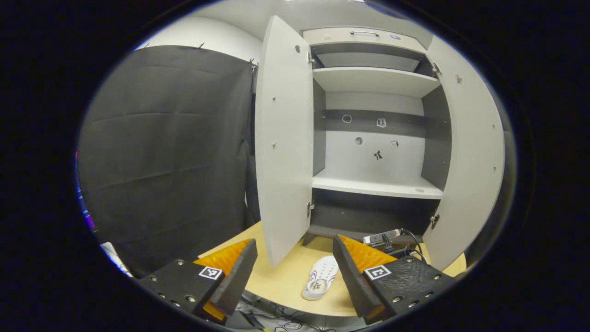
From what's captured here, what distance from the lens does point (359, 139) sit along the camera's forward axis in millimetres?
670

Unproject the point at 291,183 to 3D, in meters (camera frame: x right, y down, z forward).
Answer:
(-0.009, 0.047, 0.376)

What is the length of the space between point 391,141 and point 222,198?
1190 mm

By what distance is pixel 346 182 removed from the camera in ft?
1.719

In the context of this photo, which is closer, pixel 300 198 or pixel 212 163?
pixel 300 198

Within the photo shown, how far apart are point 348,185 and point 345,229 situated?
194mm

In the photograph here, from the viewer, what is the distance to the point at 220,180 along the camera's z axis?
1.015m

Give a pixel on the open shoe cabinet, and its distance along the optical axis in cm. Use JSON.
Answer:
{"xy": [368, 138], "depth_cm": 64.6}

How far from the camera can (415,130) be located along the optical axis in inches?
19.98

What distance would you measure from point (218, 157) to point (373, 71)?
1113 millimetres

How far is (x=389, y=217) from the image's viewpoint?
0.525 metres

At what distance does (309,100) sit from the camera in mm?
423

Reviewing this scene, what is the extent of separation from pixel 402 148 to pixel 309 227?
591mm

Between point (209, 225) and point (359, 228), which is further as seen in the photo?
point (209, 225)

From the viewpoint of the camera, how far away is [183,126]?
0.784 m

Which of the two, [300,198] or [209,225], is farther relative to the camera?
[209,225]

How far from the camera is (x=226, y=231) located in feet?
3.555

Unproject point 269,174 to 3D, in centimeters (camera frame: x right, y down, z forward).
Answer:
(-5.1, 1.8, 28.6)
